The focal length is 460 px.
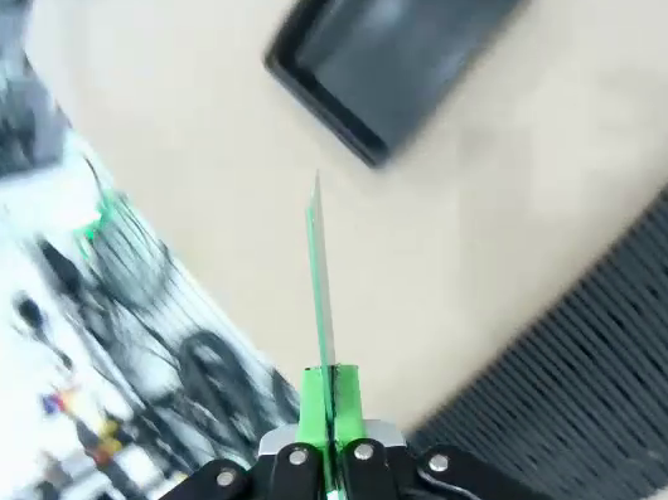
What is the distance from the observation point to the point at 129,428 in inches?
36.82

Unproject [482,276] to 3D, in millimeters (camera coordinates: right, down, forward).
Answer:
(109, 19, 322)

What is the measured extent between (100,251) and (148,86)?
1.689ft

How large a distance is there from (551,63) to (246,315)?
37.2 centimetres

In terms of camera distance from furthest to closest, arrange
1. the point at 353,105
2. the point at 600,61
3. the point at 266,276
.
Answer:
the point at 266,276 → the point at 353,105 → the point at 600,61

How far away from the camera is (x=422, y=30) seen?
0.297 m

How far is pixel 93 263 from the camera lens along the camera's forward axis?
0.877 m

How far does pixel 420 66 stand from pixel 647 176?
17.4 cm

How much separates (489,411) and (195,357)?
0.563m

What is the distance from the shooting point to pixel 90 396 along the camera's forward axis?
3.430ft

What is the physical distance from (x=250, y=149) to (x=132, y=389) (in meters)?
0.775

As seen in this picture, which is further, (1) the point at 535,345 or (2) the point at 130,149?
(2) the point at 130,149

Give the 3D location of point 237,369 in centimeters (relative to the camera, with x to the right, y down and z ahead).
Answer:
(-16.1, 19.5, 72.0)

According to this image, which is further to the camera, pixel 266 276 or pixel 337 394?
pixel 266 276

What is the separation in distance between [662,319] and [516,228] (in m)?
0.120

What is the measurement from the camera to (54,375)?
116.7 centimetres

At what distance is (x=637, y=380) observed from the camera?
25.3cm

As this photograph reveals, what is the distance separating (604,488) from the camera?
0.277 m

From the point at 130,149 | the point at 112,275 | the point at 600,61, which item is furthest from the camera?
the point at 112,275

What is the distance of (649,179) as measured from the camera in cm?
24.0

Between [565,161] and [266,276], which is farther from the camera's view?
[266,276]

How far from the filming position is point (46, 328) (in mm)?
1076

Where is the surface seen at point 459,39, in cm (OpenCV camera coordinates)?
(8.5, -14.7, 28.5)
